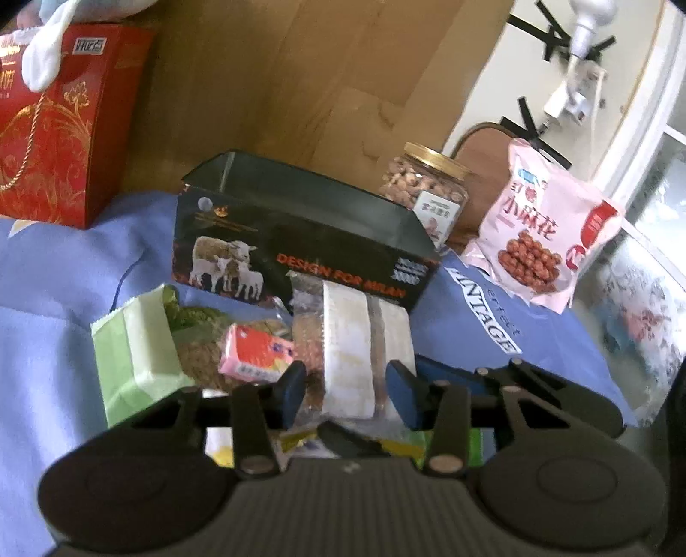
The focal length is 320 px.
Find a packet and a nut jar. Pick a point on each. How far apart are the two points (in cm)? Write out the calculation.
Packet: pixel (549, 219), depth ≈ 41.2 cm
Nut jar: pixel (422, 181), depth ≈ 35.4 cm
Gap in the image plane ≈ 21.8 cm
Depth gap = 41.2 - 35.4 = 5.8 cm
Distance = √(gap in the image plane² + depth gap²) = √(21.8² + 5.8²) = 22.6 cm
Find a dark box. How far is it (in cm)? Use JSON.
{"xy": [272, 217], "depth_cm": 20.4}
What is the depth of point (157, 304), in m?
0.159
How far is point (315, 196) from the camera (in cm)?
29.2
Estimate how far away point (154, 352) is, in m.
0.133
